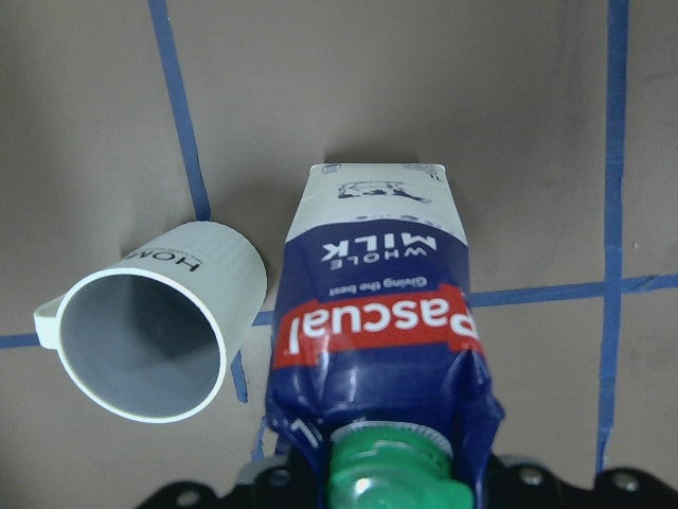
What's the camera's distance to the spot at pixel x=662, y=345?
Around 30.6 cm
What distance is the spot at pixel x=590, y=202 from the camera at?
Around 28.1 cm
Which object, the spot at pixel x=38, y=95 or the spot at pixel x=287, y=303, has more distance to the camera?
The spot at pixel x=38, y=95
Tell me the distance between the spot at pixel x=638, y=370 and the spot at pixel x=590, y=202.
Around 11.8 cm
How far is the spot at pixel x=638, y=370 from where the picture was taken?
Around 31.3 cm
